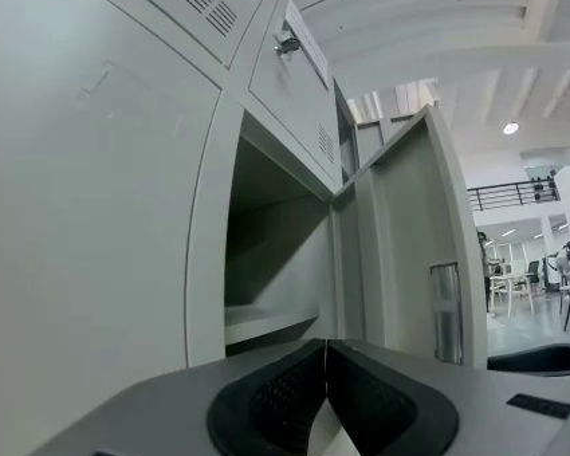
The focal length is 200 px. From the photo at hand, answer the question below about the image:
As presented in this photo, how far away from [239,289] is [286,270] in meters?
0.153

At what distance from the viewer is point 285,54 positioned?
287mm

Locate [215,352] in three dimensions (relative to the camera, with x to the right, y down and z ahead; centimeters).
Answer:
(-5.0, 8.2, 12.3)

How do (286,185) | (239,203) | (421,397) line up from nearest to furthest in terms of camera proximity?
(421,397) < (286,185) < (239,203)

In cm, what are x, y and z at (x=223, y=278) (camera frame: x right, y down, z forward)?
(-4.5, 3.6, 14.5)

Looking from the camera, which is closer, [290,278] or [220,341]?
[220,341]

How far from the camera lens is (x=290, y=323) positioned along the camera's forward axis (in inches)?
11.10

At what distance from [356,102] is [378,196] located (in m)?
5.011

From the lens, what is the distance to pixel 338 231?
0.369m

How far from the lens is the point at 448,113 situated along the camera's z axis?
3465mm

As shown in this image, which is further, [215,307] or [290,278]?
[290,278]

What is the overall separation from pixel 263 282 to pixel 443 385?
446mm

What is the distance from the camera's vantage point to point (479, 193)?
3861mm

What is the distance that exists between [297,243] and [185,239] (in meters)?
0.322

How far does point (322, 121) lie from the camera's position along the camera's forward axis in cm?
39.1

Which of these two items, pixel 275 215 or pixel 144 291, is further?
pixel 275 215

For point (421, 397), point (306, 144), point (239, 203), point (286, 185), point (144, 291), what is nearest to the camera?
point (421, 397)

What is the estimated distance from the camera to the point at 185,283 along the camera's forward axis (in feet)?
0.393

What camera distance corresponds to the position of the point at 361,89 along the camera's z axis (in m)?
1.344

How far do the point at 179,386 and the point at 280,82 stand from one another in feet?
1.111

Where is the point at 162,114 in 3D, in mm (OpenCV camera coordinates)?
(-81, -73, 118)

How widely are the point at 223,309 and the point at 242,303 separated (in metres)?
0.383

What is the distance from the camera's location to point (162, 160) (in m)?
0.118
